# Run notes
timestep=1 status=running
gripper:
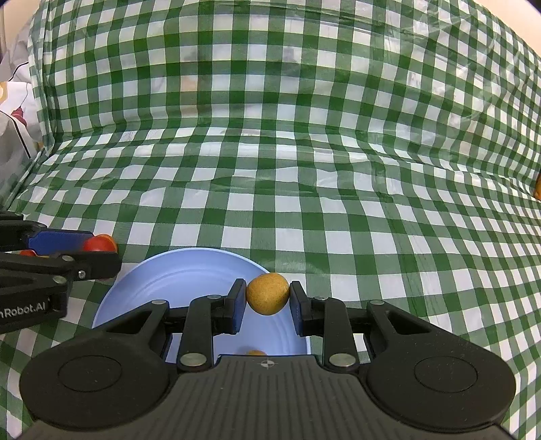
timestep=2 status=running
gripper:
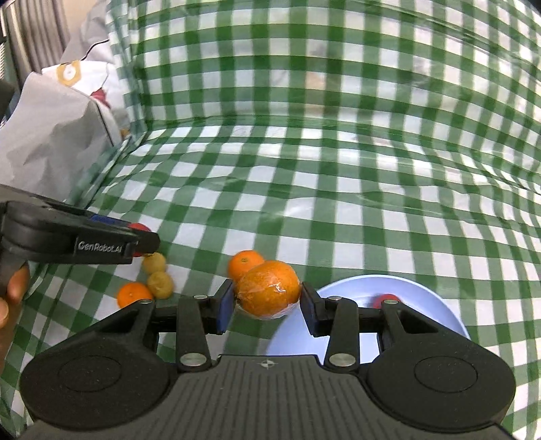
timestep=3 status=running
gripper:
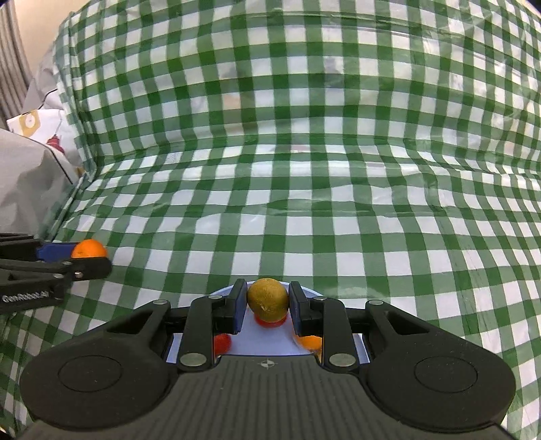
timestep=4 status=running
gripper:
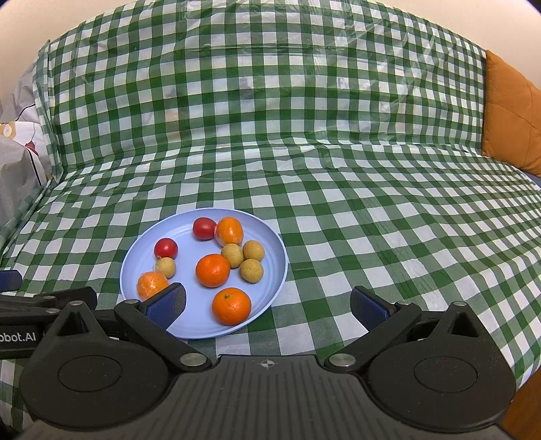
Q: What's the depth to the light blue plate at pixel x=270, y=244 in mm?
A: Approximately 317 mm.
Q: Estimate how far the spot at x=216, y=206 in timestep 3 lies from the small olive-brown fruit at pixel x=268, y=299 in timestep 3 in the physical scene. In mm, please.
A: My estimate is 258 mm.
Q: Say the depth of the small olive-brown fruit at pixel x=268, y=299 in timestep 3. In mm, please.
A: 134 mm from the camera.
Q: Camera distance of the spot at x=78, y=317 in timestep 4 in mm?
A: Roughly 67 mm from the viewpoint.
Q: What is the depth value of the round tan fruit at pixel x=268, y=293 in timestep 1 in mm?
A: The round tan fruit at pixel x=268, y=293 in timestep 1 sits about 130 mm away.
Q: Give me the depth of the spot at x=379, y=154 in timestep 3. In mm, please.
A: It's about 405 mm away.
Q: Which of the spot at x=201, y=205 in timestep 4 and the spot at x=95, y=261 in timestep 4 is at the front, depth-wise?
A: The spot at x=95, y=261 in timestep 4 is closer to the camera.
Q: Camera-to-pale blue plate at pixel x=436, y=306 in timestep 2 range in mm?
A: Its depth is about 197 mm.
